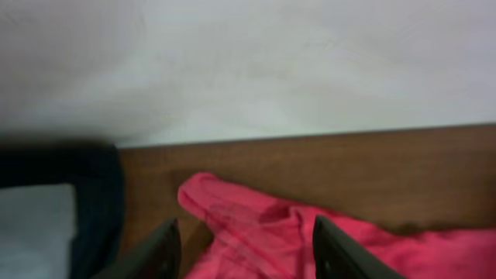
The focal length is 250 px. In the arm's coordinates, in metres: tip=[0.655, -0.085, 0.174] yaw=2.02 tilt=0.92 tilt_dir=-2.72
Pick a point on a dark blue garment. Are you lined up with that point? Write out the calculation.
Dark blue garment: at (81, 167)
Going straight down, the gripper lands at: (240, 251)
Gap right in the picture ≈ -0.154 m
Gap up in the picture ≈ 0.071 m
Picture right, in the arm's axes = (cos(yaw), sin(yaw)) = (cos(2.02), sin(2.02)) = (-0.434, 0.901)
Picture up, in the arm's axes = (-sin(yaw), cos(yaw)) = (-0.901, -0.434)
Move = gap right * picture right + gap up * picture up = -0.154 * (-0.434, 0.901) + 0.071 * (-0.901, -0.434) = (0.003, -0.170) m
Target = tip + move = (0.655, -0.085) + (0.003, -0.170) = (0.658, -0.255) m
Length of the move = sqrt(0.003^2 + (-0.170)^2) = 0.170 m
Lined up (within 0.02 m)? 0.170 >= 0.02, so no
